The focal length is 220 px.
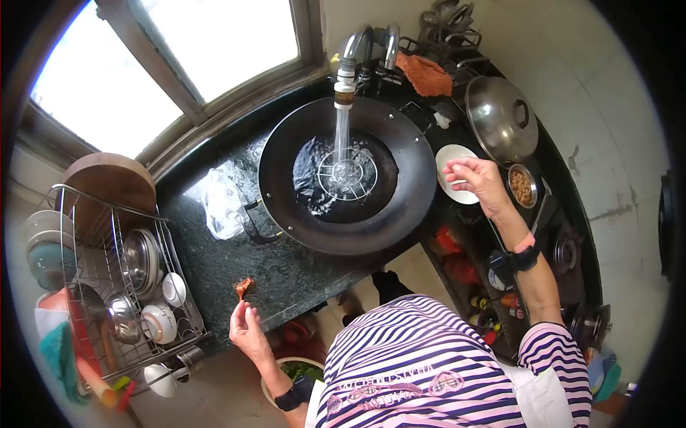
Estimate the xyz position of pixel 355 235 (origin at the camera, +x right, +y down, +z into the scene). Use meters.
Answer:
(0.034, 0.023, 0.526)

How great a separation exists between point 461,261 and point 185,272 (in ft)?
4.17

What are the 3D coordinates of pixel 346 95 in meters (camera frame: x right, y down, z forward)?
(0.011, -0.276, 0.407)

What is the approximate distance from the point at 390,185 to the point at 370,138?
160mm

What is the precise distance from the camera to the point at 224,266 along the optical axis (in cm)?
53.1

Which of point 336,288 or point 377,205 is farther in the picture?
point 377,205

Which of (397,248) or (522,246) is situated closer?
(522,246)

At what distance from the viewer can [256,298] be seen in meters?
0.52

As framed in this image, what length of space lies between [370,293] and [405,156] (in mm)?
969

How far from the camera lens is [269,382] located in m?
0.32

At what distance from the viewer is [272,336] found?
40.25 inches

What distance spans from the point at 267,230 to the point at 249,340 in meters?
0.29

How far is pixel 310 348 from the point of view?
963mm

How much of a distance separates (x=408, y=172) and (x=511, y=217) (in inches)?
13.27

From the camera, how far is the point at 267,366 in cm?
32.8

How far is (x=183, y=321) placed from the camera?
0.46 metres

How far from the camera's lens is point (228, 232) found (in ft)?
1.69

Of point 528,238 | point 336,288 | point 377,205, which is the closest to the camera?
point 528,238

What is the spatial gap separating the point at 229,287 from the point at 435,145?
2.430 feet

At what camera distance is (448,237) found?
1.09 meters

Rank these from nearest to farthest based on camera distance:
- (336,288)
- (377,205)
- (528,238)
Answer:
(528,238) → (336,288) → (377,205)

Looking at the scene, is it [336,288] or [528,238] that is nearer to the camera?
[528,238]

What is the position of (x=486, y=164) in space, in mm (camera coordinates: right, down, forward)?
(239, -101, 297)
